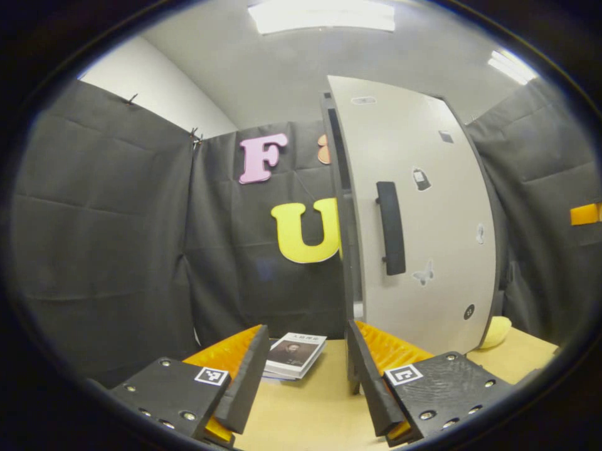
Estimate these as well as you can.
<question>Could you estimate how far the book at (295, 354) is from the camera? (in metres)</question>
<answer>The range from the camera to the book at (295, 354) is 0.532 m.</answer>
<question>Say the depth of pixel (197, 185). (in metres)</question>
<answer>The distance between the lens and pixel (197, 185) is 1.051 m.</answer>
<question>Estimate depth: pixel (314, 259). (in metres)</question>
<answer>As far as I can tell, pixel (314, 259) is 0.904 m from the camera.</answer>
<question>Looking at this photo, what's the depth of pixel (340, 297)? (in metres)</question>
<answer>Pixel (340, 297) lies at roughly 0.878 m from the camera.</answer>
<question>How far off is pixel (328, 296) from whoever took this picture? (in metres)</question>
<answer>The camera sees pixel (328, 296) at a depth of 0.888 m.</answer>
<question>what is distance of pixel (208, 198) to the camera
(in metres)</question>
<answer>The camera sees pixel (208, 198) at a depth of 1.037 m.</answer>
